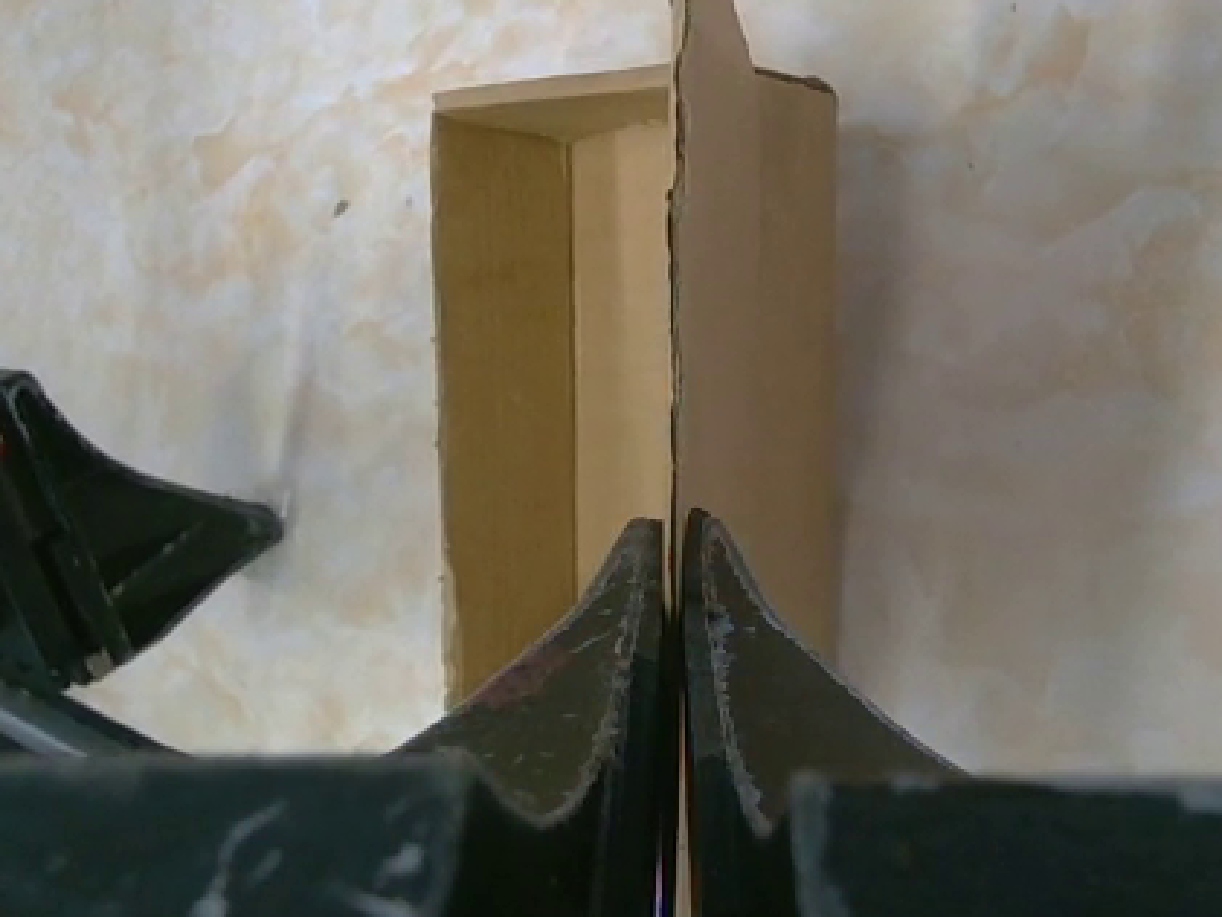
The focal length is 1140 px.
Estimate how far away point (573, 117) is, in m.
0.302
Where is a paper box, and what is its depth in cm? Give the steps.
Pixel: (634, 221)
Edges: (433, 189), (834, 186)
Apparent size = √((834 - 433)² + (189 - 186)²) = 401 px
Actual size ≈ 10.6 cm
Depth = focal length × actual size / apparent size = 1140 × 10.6 / 401 = 30.1 cm
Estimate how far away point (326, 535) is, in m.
0.420
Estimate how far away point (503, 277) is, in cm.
31.8
